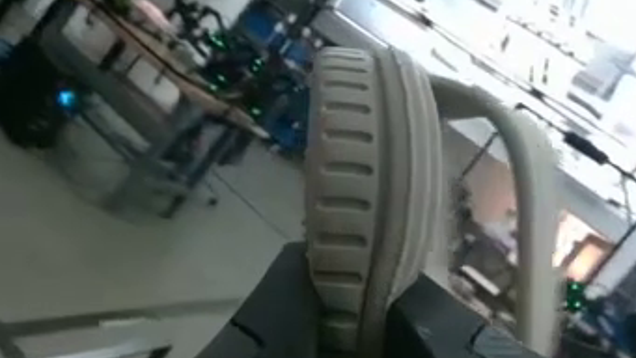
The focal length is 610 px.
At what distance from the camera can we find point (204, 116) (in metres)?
3.571

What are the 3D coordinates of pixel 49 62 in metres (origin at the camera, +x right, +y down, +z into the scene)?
(-1.453, -0.632, 3.207)

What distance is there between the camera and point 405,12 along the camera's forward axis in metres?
4.926

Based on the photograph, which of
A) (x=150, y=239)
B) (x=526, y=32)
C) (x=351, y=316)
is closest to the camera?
(x=351, y=316)

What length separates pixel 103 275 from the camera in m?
2.685

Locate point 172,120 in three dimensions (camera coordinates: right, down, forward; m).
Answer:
(-0.831, -0.337, 3.429)

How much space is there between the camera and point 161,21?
3549 millimetres

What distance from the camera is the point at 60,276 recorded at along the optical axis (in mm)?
2445

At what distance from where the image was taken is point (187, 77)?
3377 mm

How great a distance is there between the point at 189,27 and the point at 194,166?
92.3cm

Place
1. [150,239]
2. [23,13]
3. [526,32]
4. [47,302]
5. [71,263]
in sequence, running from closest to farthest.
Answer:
[47,302], [71,263], [150,239], [23,13], [526,32]

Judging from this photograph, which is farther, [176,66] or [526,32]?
[526,32]

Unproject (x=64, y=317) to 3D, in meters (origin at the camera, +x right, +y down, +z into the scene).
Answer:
(-0.945, 0.516, 2.233)

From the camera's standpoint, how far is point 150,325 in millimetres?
2602

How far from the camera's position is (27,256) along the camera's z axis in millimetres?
2394

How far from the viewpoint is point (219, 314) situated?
3136mm

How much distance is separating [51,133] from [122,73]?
56.7cm

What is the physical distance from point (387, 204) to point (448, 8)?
5.047 m

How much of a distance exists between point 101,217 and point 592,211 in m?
3.326

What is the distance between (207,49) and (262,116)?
0.597 metres

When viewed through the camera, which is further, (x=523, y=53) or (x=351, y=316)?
(x=523, y=53)

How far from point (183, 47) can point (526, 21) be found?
2593 mm

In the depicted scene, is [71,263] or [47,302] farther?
[71,263]
